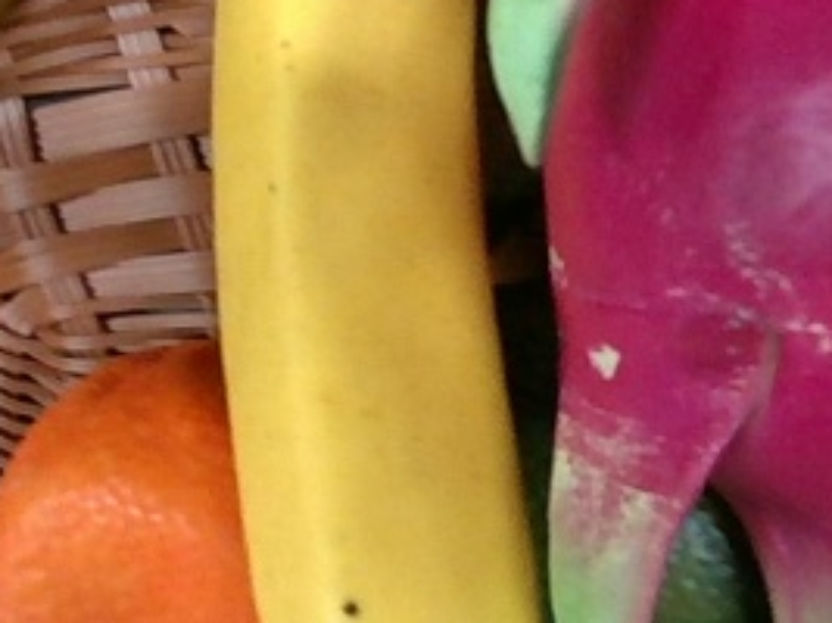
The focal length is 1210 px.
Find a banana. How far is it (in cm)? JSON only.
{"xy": [372, 434], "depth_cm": 16.0}
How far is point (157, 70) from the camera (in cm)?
23.8
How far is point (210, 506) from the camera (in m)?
0.187
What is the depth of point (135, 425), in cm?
19.5
